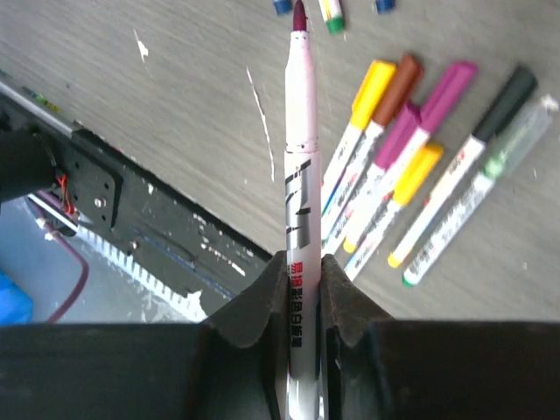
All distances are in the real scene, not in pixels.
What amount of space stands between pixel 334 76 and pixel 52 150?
0.304 meters

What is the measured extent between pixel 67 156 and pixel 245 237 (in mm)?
201

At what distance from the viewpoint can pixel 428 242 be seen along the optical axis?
0.243m

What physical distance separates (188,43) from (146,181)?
0.443 ft

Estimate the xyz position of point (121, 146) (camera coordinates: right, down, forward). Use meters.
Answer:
(-0.144, -0.058, 0.359)

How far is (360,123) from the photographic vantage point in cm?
22.9

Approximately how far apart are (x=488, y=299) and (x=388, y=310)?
72mm

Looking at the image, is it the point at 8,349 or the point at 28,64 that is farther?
the point at 28,64

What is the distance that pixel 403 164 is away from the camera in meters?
0.223

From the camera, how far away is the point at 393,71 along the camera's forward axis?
208 mm

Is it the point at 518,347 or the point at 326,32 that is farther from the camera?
the point at 326,32

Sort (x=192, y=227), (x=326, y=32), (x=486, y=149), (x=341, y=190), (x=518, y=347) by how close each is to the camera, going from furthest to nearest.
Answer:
(x=192, y=227)
(x=341, y=190)
(x=326, y=32)
(x=486, y=149)
(x=518, y=347)

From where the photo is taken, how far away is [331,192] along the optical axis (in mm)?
258

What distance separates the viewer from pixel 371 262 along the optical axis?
0.893 feet

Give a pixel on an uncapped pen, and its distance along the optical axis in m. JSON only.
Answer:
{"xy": [300, 166], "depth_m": 0.115}

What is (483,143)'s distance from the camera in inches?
7.83

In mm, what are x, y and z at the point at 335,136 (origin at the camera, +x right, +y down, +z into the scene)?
(37, -49, 250)

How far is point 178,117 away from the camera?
311mm
